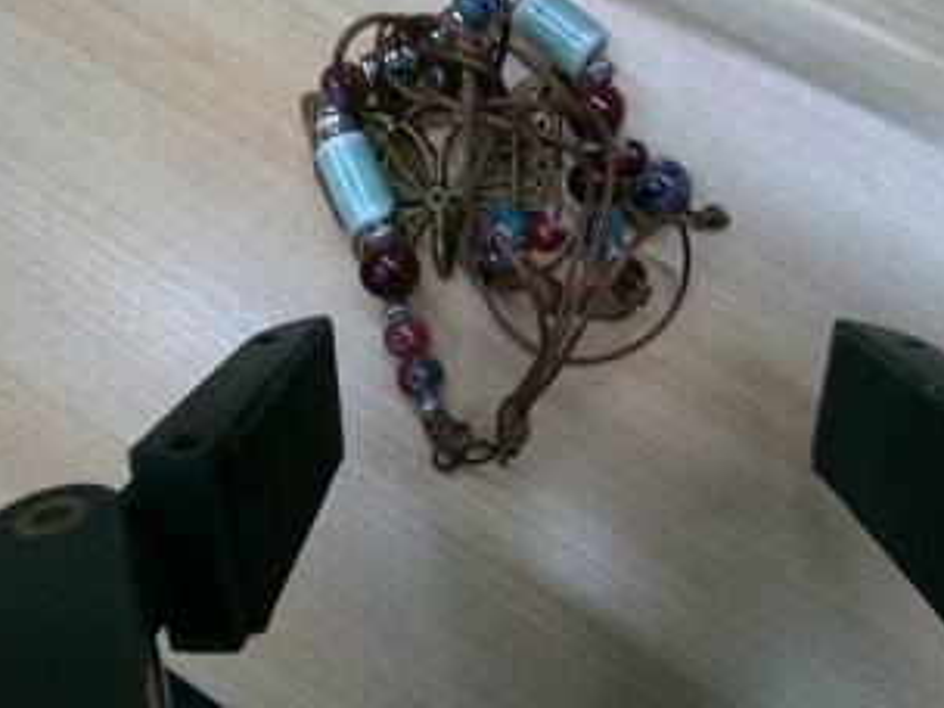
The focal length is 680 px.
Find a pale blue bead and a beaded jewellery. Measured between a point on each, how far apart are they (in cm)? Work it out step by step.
Pale blue bead: pixel (349, 166), depth ≈ 10.9 cm
Beaded jewellery: pixel (473, 156), depth ≈ 11.3 cm
Difference in the image plane ≈ 2.0 cm
Depth difference = 11.3 - 10.9 = 0.4 cm
Total distance = sqrt(difference in the image plane^2 + depth difference^2) = sqrt(2.0^2 + 0.4^2) = 2.0 cm
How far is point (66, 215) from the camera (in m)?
0.131
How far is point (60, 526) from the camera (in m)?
0.060
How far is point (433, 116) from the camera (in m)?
0.121
